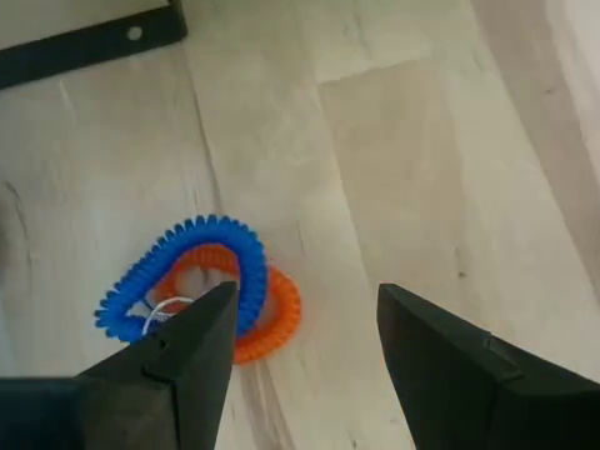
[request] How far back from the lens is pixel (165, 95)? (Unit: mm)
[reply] 156mm
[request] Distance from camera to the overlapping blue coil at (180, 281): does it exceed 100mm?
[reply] yes
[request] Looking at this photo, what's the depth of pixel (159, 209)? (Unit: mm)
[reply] 153mm
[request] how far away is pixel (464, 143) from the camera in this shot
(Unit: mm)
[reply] 158mm
